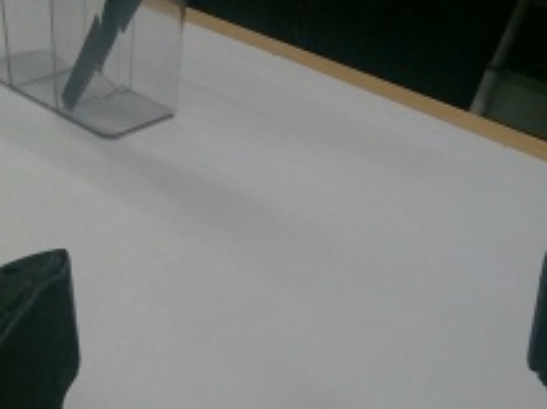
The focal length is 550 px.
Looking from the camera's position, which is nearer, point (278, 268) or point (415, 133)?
point (278, 268)

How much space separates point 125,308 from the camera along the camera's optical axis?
0.202 meters

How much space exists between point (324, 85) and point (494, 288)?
23.2 centimetres

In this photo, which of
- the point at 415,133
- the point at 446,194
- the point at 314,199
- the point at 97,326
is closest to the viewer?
the point at 97,326

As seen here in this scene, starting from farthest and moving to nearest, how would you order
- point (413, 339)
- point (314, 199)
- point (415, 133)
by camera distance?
point (415, 133)
point (314, 199)
point (413, 339)

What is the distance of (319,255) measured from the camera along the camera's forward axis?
252 millimetres

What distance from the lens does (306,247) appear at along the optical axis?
0.255 metres

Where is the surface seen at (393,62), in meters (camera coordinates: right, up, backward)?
(0.347, 0.412, -1.656)

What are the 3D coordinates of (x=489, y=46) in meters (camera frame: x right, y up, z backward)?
(0.588, 0.427, -1.559)

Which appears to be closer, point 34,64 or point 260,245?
point 260,245

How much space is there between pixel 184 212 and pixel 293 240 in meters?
0.053

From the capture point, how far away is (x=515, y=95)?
1.621m

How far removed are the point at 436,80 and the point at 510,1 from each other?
0.269m

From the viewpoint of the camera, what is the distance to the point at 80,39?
28.2 centimetres

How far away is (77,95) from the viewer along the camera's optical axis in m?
0.302

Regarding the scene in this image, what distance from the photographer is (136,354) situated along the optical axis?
185 millimetres

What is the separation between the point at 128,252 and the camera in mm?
229

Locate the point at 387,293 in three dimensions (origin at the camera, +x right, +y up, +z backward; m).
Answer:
(0.049, -0.039, -0.240)

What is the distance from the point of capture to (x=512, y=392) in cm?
20.4

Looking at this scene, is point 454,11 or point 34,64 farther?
point 454,11

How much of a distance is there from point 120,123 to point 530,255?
0.755ft

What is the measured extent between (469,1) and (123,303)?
5.090 feet

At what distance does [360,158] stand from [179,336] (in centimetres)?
18.6
